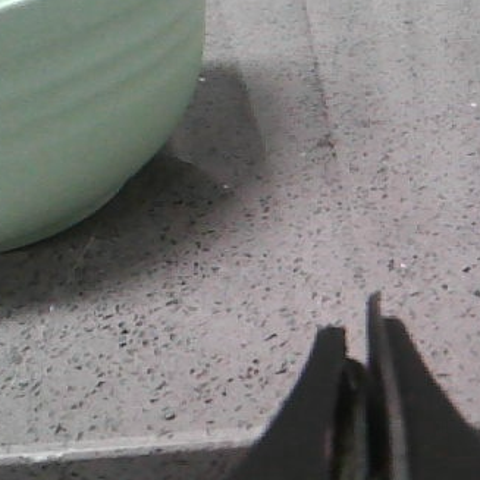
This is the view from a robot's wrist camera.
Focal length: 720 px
1. Is the bowl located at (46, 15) on the gripper's right or left side?
left
2. In gripper-forward terms, how far away is the bowl from the tips?
0.100 metres
3. From the end effector's own viewpoint, up or down to point at the bowl?
up
